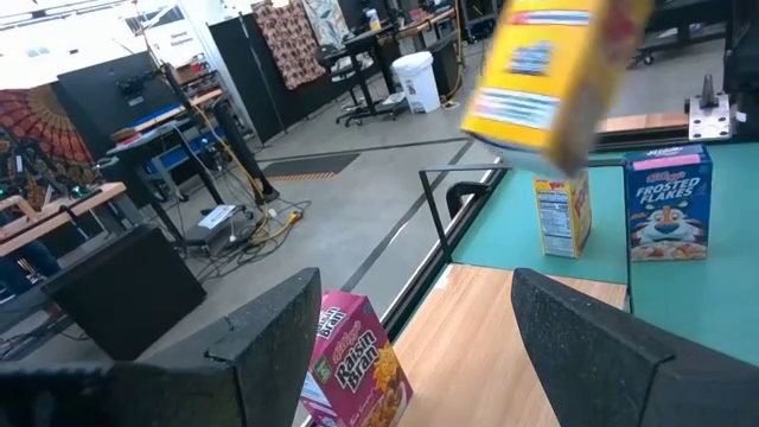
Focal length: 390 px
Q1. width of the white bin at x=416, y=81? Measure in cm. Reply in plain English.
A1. The white bin at x=416, y=81 measures 36.7 centimeters across.

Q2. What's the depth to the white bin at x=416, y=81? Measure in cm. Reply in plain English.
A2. The range from the camera to the white bin at x=416, y=81 is 419.6 centimeters.

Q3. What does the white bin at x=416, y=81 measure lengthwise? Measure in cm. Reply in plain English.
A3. In the real world, the longest dimension of the white bin at x=416, y=81 is about 62.0 centimeters.

